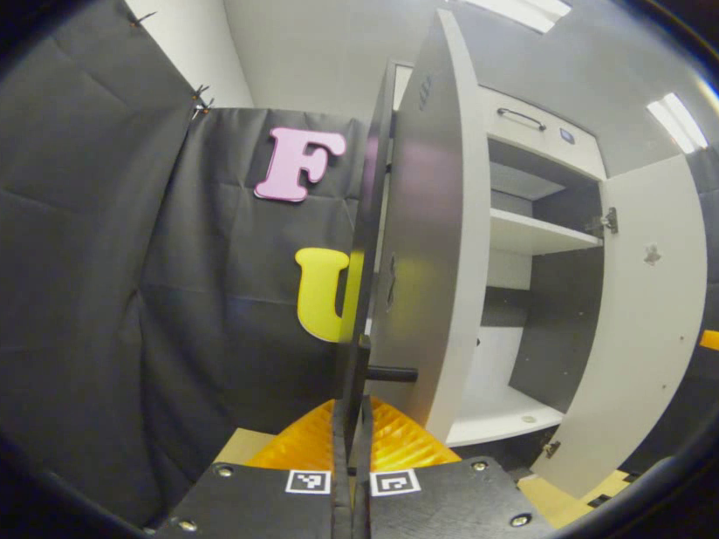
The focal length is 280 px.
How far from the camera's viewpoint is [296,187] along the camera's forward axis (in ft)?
2.73

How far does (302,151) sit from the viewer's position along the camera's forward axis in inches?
33.45

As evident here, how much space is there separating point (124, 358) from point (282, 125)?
3.530ft

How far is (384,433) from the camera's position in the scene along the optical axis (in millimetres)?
105

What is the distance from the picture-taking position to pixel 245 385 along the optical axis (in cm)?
69.9

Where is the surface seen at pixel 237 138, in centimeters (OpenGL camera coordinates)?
(-42.8, 52.6, -81.7)

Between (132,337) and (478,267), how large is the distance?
0.93 meters

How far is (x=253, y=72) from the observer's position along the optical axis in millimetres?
1767

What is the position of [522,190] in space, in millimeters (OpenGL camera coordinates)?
(446, 238, -639)

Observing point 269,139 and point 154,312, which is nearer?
point 154,312

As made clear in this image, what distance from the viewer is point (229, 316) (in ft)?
2.37

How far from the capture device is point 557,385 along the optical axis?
0.48 metres

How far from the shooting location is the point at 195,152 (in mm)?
748

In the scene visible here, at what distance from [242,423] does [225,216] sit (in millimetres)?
732

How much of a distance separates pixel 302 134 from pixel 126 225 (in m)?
0.70

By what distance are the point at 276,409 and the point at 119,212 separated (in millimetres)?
876

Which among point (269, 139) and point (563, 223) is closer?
point (563, 223)

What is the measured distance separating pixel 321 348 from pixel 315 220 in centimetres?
42.8

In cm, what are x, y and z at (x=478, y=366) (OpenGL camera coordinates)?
(32.2, -29.9, -66.3)

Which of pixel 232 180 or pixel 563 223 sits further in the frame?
pixel 232 180

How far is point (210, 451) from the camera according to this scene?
0.65 meters
